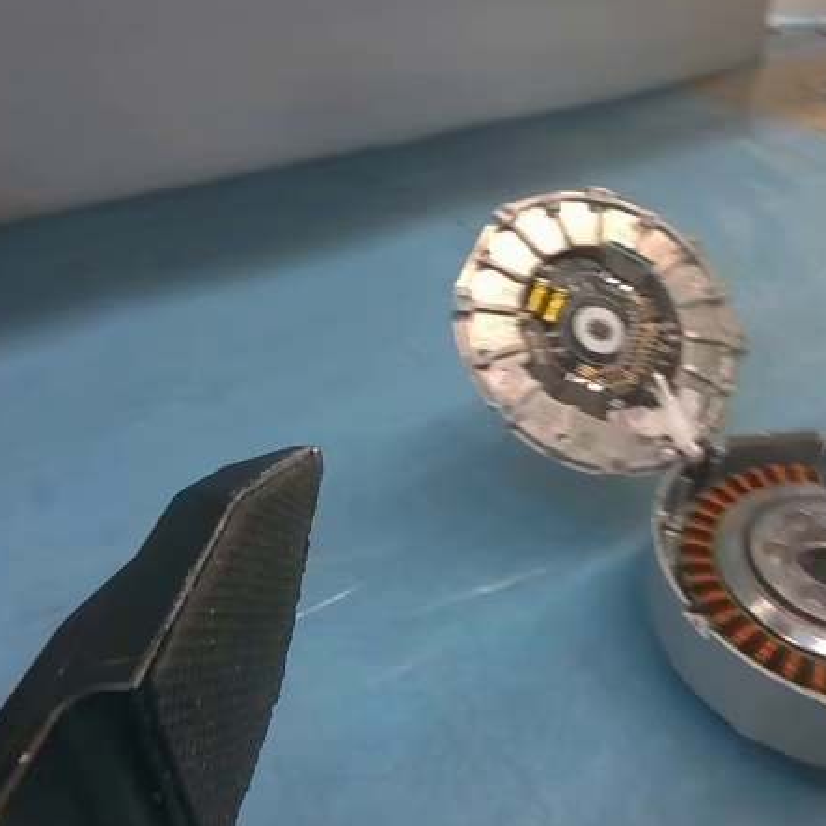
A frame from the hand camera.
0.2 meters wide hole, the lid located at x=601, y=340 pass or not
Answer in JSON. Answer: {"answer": true}
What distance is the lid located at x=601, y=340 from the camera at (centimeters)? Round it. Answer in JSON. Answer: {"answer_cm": 19}
